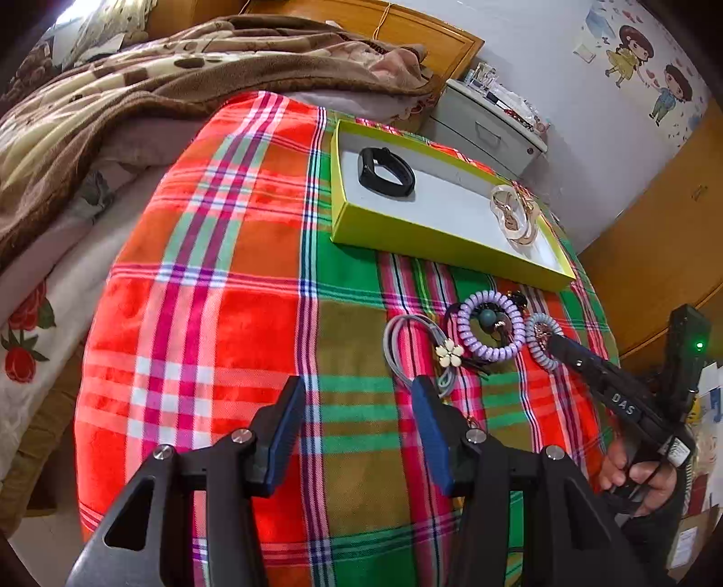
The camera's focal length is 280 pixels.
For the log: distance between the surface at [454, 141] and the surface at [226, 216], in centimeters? 92.2 cm.
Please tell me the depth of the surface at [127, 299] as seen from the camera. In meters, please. 0.113 m.
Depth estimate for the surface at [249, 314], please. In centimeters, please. 13.7 cm.
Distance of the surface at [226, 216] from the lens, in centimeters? 16.3 cm.
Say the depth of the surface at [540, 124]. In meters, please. 0.774 m.
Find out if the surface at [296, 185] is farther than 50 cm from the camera No.
